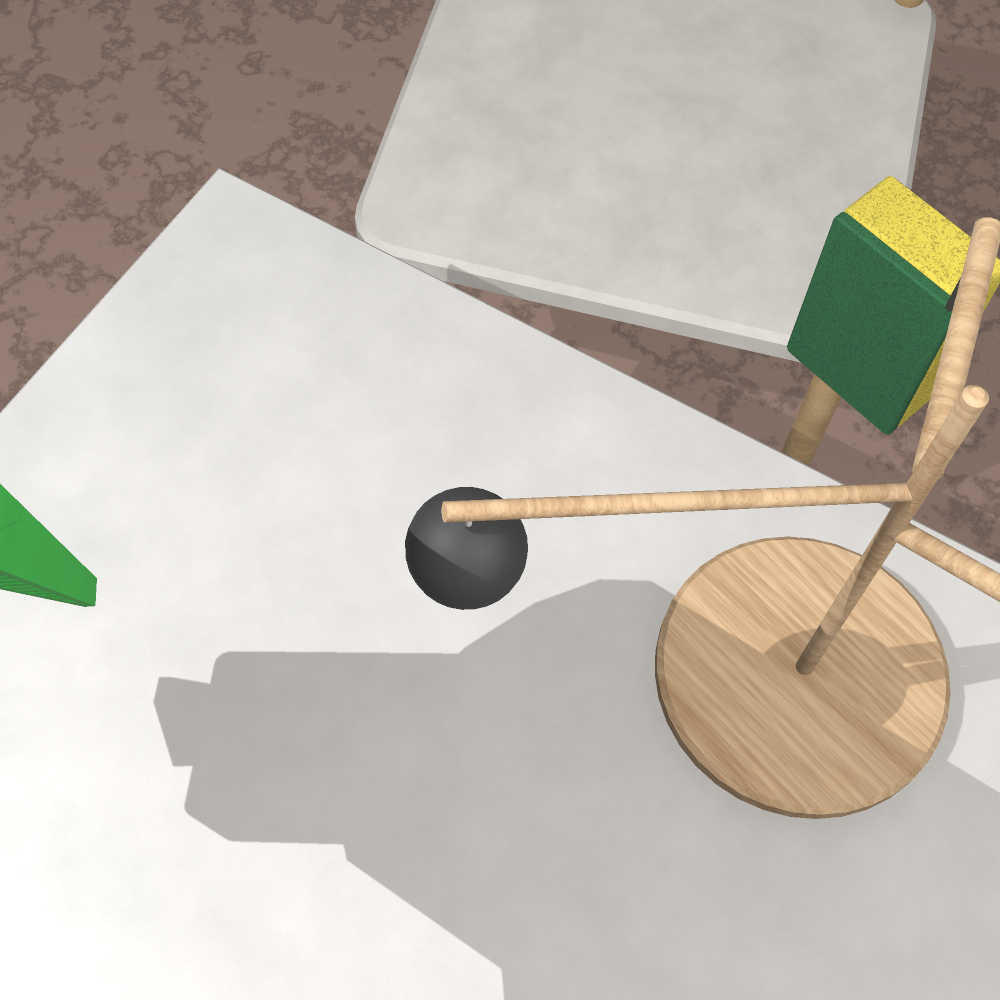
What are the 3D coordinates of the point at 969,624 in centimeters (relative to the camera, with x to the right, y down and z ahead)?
(23.6, 6.3, 70.4)

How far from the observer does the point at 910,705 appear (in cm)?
66.8

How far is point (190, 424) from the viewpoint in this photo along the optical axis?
0.743 meters

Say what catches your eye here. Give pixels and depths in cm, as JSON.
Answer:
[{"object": "sponge", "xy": [882, 303], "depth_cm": 61.1}]

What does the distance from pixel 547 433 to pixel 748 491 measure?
266mm

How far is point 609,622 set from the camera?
2.291ft

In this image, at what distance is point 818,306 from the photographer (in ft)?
2.127

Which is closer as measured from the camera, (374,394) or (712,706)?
(712,706)

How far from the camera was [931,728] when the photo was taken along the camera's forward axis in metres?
0.663

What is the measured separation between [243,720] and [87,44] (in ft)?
4.637

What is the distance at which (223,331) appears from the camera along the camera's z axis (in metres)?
0.771

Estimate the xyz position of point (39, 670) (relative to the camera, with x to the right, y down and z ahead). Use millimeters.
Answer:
(-223, 82, 678)

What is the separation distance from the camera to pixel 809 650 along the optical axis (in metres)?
0.651

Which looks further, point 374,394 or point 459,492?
point 374,394

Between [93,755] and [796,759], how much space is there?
0.330 meters

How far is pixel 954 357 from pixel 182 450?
0.401 meters

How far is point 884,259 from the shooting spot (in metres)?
0.592

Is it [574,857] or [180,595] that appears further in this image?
[180,595]
